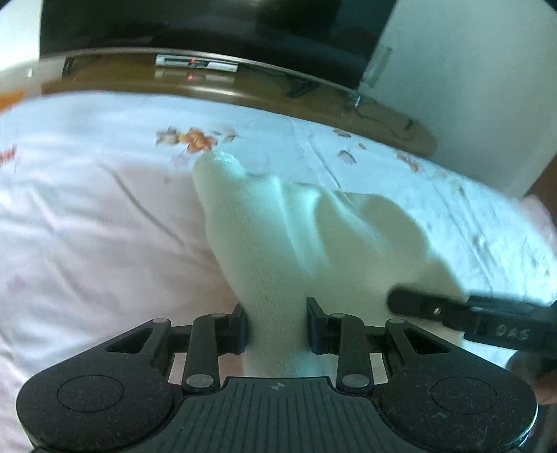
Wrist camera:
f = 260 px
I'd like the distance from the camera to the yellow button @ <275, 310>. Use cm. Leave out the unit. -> no yellow button in this image
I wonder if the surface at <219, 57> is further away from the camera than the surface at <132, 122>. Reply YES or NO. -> YES
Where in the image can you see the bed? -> <83, 222>
